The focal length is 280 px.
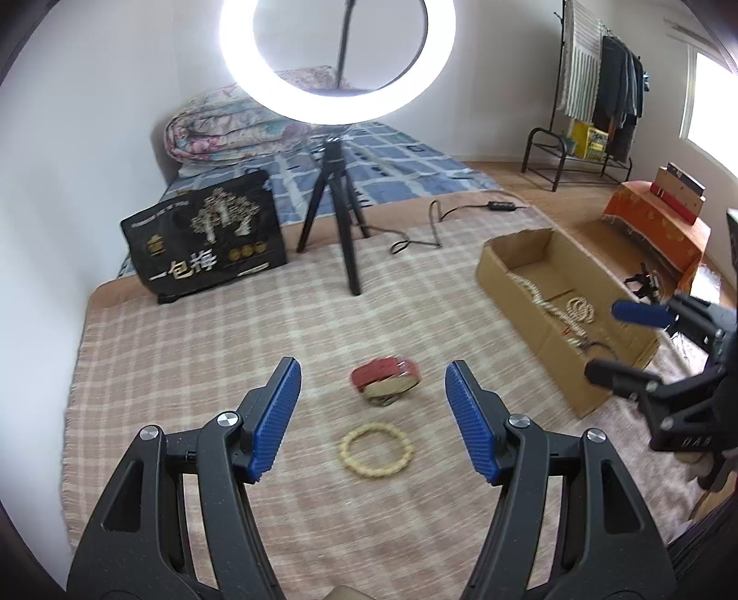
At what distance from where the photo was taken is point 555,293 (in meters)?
0.354

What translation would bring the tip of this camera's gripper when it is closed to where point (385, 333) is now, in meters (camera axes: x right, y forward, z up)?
(0.017, 0.189, -0.013)

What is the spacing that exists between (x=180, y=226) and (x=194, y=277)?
0.076 metres

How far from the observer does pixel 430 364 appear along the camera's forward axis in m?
0.290

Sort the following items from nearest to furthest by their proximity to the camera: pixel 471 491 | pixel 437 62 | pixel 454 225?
1. pixel 471 491
2. pixel 437 62
3. pixel 454 225

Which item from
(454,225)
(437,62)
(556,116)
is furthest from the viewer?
(556,116)

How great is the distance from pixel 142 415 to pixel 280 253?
292mm

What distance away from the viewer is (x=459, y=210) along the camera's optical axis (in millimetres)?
531

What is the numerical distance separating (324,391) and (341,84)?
326mm

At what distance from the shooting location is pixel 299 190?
2.129 ft

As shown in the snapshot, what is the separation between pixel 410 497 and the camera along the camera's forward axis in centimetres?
19.0

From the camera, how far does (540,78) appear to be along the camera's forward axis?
4.504 feet

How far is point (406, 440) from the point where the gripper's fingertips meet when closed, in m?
0.140

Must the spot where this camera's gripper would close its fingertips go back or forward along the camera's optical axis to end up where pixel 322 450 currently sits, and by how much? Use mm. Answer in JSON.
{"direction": "forward", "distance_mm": 92}

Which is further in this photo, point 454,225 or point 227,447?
point 454,225

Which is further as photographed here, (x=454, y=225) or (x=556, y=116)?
(x=556, y=116)

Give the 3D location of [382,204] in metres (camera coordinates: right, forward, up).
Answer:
(0.024, 0.582, 0.184)

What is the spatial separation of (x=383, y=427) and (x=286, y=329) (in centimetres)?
16.0

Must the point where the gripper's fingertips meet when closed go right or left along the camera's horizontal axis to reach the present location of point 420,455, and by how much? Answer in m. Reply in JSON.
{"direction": "right", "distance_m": 0.045}

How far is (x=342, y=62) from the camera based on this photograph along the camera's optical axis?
229 mm

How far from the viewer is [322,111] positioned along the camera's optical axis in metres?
0.259

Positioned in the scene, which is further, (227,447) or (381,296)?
(381,296)

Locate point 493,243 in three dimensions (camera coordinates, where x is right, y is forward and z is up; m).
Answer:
(0.166, 0.355, 0.064)

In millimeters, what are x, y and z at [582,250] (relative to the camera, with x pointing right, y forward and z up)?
(321, 340, 61)

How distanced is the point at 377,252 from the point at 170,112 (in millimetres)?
1146

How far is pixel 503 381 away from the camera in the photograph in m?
0.268

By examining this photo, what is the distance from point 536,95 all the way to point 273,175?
6.688 ft
